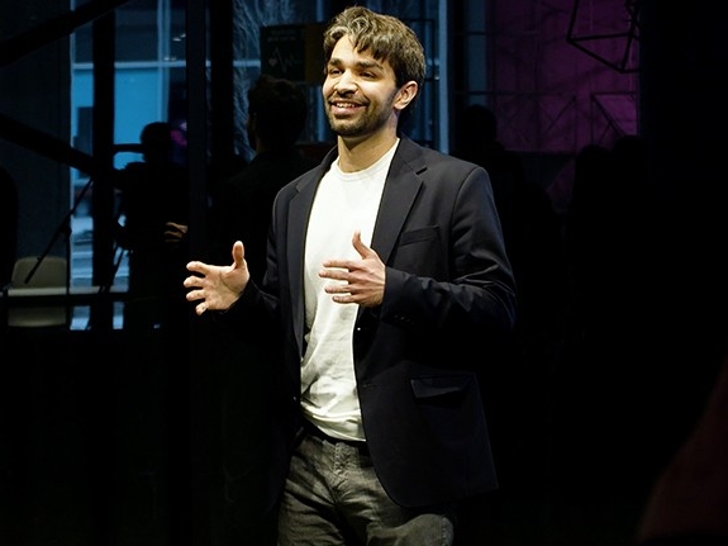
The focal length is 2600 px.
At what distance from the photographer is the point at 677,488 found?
1.03 metres

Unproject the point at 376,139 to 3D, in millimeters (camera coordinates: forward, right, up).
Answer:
(4977, 24, 254)

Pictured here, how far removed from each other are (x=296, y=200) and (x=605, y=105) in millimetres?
2581

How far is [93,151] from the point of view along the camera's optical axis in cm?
811

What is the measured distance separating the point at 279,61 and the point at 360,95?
111 inches

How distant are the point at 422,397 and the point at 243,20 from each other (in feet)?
10.4

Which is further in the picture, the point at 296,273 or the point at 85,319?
the point at 85,319

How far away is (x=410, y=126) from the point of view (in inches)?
300

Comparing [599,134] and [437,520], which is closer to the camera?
[437,520]

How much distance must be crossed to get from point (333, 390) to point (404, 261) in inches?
11.1

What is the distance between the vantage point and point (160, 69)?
7.97 meters

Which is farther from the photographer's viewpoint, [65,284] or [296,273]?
[65,284]

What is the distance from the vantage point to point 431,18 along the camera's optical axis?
24.7ft

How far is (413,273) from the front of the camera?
4.80m

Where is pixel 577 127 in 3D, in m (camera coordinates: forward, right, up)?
(7.51, 0.62, 0.42)

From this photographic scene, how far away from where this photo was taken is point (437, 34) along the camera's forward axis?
24.6 ft

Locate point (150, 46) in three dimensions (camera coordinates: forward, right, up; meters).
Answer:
(7.97, -0.66, 0.70)

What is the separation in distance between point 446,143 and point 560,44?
0.45 metres

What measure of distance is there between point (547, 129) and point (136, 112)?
4.31ft

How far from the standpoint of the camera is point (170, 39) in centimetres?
792

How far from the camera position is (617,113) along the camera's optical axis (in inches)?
297
